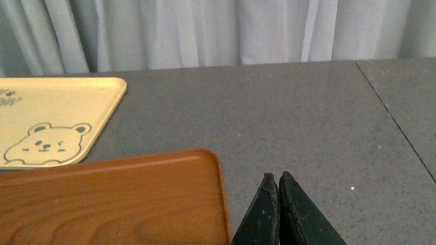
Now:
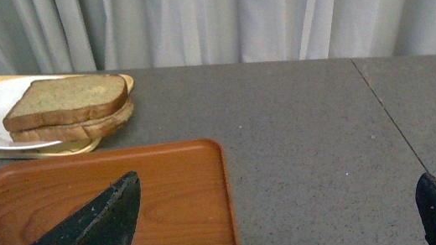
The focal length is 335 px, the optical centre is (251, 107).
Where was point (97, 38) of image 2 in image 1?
[90, 39]
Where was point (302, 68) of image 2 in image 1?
[304, 71]
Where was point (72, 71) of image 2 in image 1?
[63, 73]
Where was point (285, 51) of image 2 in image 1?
[286, 53]
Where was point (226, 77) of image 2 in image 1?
[225, 81]
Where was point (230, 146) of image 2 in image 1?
[228, 156]
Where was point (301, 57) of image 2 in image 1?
[303, 59]
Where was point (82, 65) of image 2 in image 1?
[74, 66]
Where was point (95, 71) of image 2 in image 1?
[87, 73]
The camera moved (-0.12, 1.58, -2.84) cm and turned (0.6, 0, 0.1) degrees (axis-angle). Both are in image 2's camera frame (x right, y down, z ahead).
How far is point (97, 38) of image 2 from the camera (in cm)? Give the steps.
Same point in image 1: (90, 39)
Lens distortion: small
Without the rotation = (90, 39) rotated by (-0.6, 0, -0.1) degrees = (90, 43)
Parallax in x = 90 − 97 = -7 px, too small to triangulate
Depth by eye ≈ 66.7 cm
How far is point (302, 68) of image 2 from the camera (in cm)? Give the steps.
Same point in image 1: (304, 71)
Lens distortion: small
Without the rotation = (304, 71) rotated by (-0.6, 0, -0.1) degrees = (304, 74)
Parallax in y = 74 − 68 = 6 px, too small to triangulate
Depth by eye ≈ 68.3 cm
